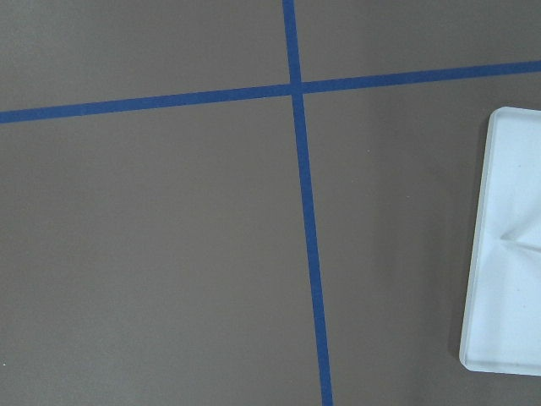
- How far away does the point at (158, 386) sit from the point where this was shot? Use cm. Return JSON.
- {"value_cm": 36.2}
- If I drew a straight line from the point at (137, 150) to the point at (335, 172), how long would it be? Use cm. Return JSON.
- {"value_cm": 17.7}
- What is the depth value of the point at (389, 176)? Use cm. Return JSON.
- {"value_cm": 35.6}
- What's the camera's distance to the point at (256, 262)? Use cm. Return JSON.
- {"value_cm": 35.7}
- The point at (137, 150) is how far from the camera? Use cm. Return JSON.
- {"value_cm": 34.7}
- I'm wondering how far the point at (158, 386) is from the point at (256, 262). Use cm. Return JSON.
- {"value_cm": 14.6}
